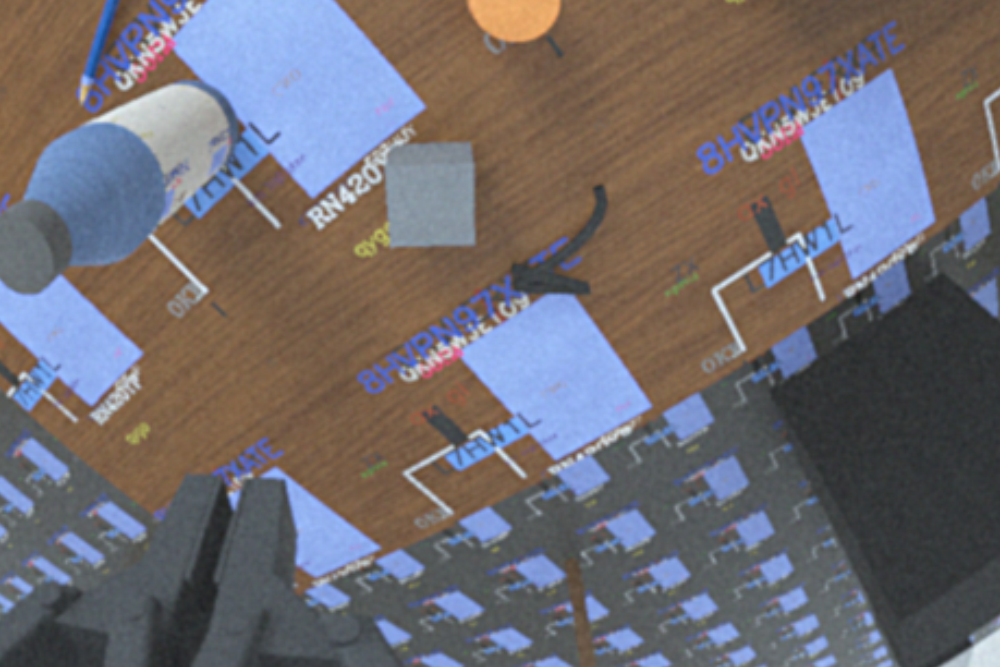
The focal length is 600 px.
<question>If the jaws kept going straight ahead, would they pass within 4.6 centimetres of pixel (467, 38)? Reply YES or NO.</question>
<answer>NO</answer>
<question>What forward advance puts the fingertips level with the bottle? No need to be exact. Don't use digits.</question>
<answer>twelve centimetres</answer>
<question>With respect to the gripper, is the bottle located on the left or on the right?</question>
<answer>left</answer>
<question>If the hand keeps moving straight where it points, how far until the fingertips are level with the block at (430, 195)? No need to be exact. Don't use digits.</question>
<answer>twenty centimetres</answer>
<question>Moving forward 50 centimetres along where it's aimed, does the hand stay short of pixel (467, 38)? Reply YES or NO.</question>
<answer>NO</answer>
